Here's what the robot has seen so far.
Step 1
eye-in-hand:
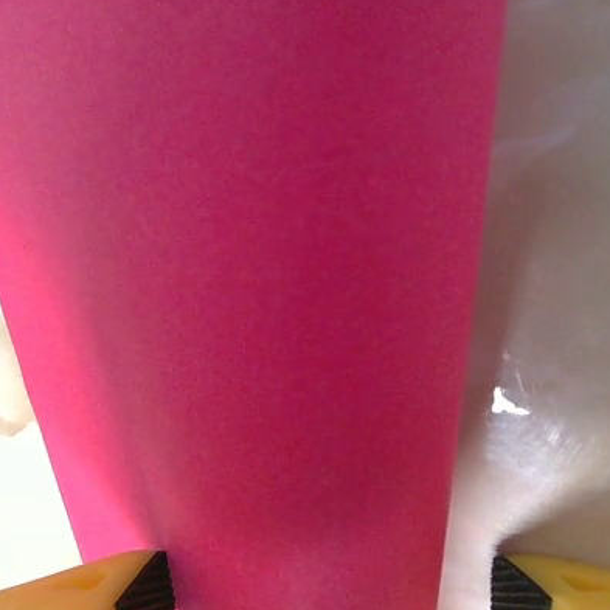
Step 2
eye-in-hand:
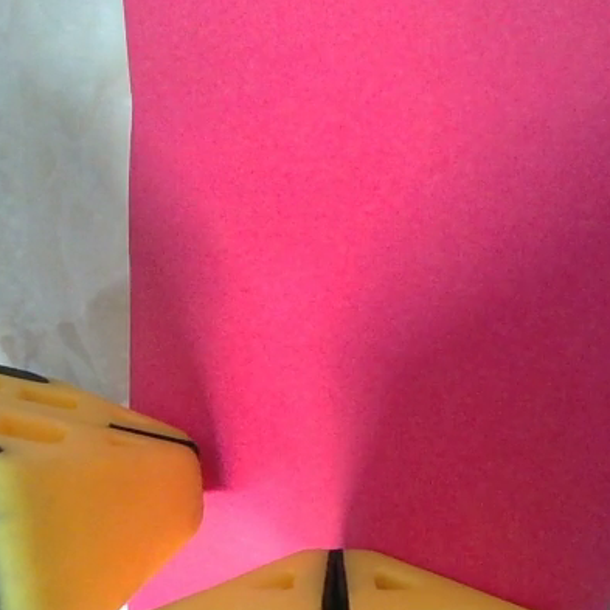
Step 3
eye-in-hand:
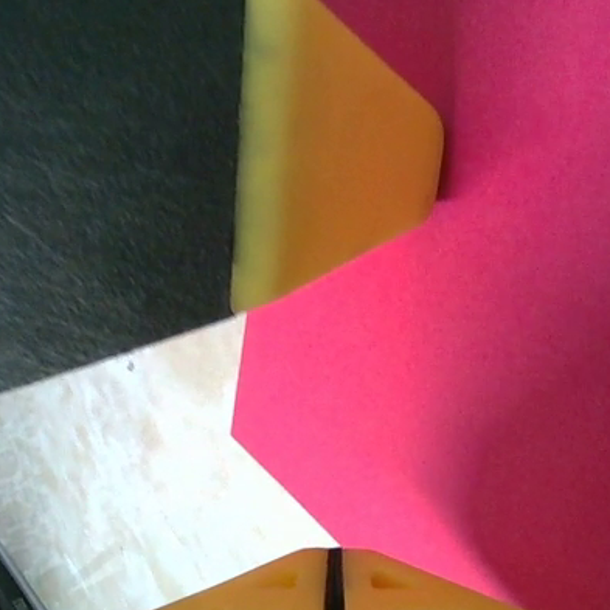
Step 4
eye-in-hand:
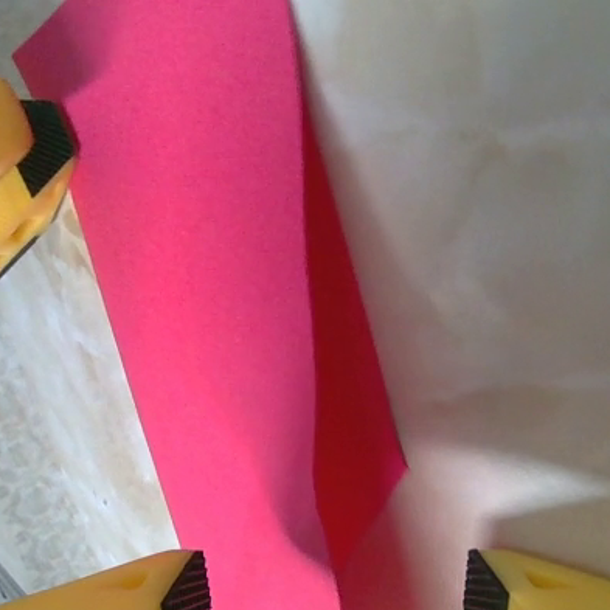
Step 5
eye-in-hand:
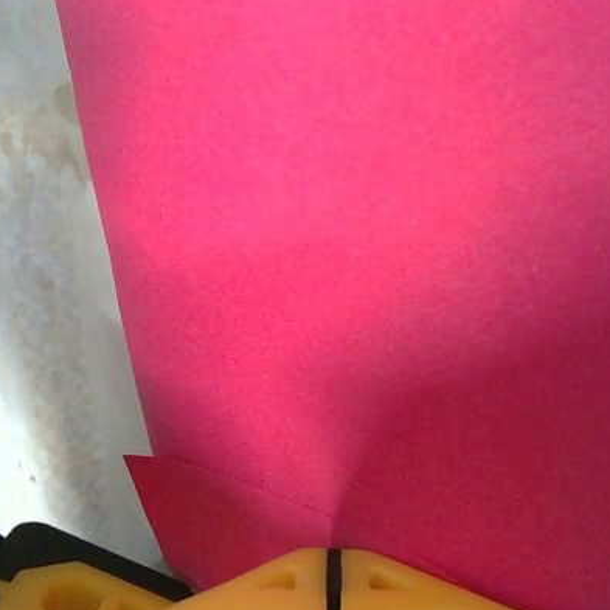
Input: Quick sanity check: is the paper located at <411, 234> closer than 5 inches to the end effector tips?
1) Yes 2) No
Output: 1) Yes
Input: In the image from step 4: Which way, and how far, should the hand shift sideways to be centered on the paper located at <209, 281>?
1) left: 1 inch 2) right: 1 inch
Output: 1) left: 1 inch
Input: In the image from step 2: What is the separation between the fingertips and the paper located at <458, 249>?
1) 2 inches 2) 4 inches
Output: 1) 2 inches
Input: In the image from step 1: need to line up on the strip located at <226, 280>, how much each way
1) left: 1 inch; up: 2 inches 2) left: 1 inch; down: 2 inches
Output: 1) left: 1 inch; up: 2 inches
